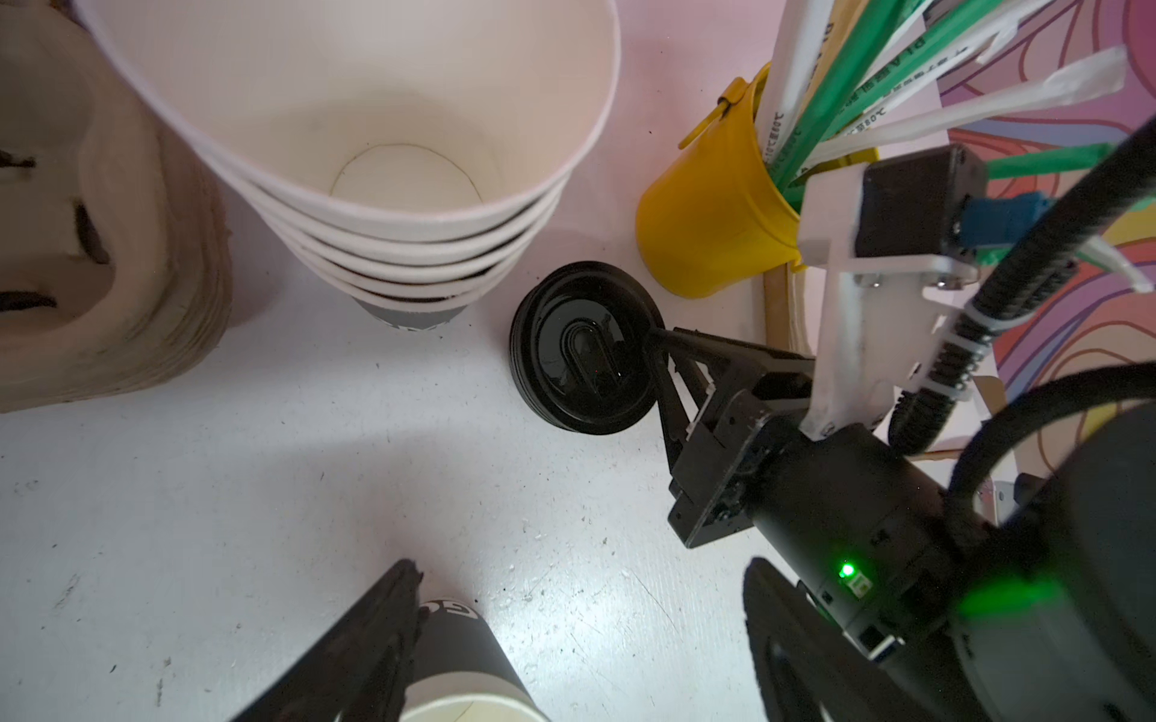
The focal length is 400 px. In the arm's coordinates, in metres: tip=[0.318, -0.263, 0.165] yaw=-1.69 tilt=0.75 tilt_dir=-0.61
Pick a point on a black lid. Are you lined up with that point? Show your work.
Black lid: at (584, 319)
Where the gripper would land, going straight down: (472, 495)
Offset right in the picture: about 0.054 m
Offset up in the picture: about 0.095 m
Picture right, in the arm's axes = (cos(yaw), sin(yaw)) = (cos(-1.69), sin(-1.69)) = (-0.119, -0.993)
Picture up, in the arm's axes = (-sin(yaw), cos(yaw)) = (0.993, -0.119)
Move = offset right * picture right + offset up * picture up = 0.054 * (-0.119, -0.993) + 0.095 * (0.993, -0.119) = (0.088, -0.065) m
Target = tip + move = (0.318, -0.263) + (0.088, -0.065) = (0.406, -0.328) m
Length of the move = sqrt(0.088^2 + (-0.065)^2) = 0.109 m
Lined up (within 0.02 m)? 0.109 >= 0.02, so no
